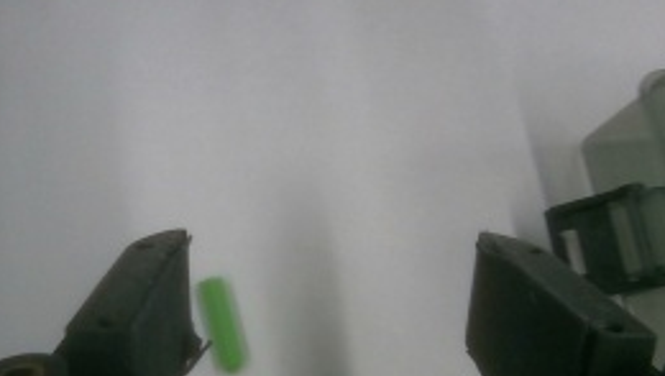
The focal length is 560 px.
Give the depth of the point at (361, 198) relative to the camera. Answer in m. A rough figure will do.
Approx. 0.17 metres.

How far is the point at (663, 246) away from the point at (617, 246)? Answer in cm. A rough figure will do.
Approx. 1 centimetre.

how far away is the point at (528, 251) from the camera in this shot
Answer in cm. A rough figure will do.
Approx. 9 centimetres.

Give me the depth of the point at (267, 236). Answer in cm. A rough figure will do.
Approx. 16 centimetres.

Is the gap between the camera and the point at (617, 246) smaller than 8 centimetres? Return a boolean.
False

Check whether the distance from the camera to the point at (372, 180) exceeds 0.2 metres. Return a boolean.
False

